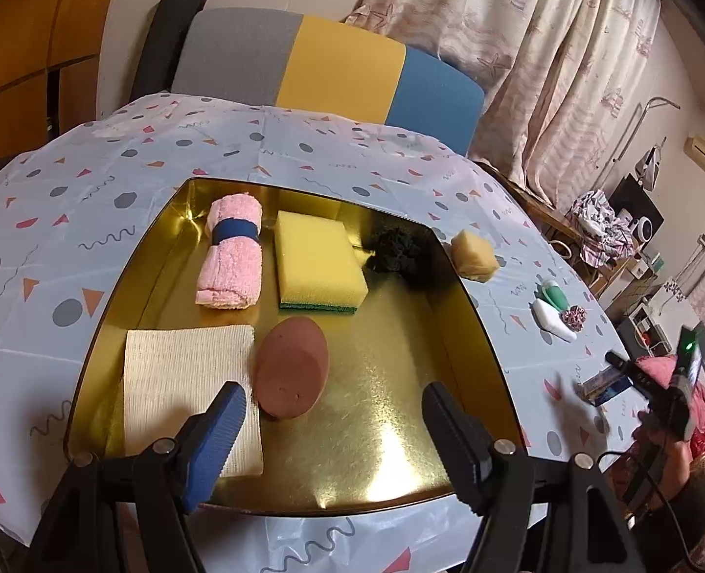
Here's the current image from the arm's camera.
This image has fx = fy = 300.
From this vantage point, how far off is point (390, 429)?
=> 202 millimetres
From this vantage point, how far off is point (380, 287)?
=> 314 millimetres
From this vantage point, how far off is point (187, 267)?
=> 239 millimetres
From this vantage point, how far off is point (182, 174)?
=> 347 millimetres
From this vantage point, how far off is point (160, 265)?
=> 222 millimetres
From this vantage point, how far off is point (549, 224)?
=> 1178 millimetres
